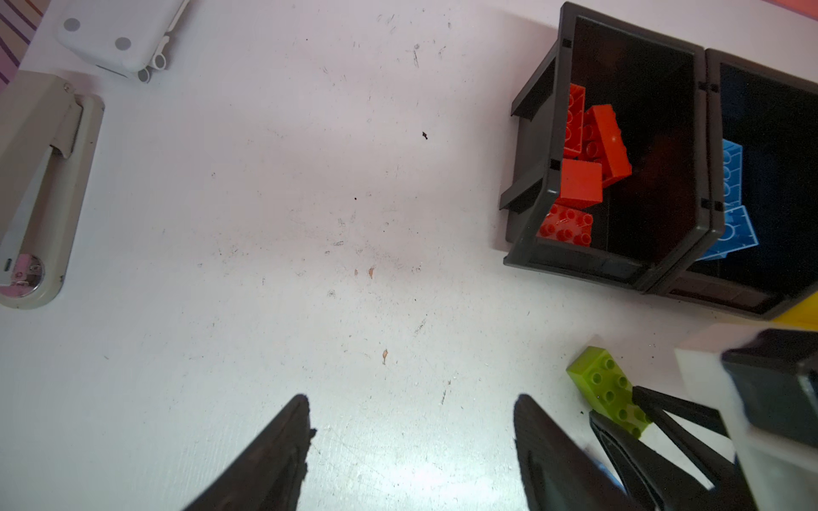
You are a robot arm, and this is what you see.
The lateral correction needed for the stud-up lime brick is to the right.
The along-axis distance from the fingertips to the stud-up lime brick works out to 4in.
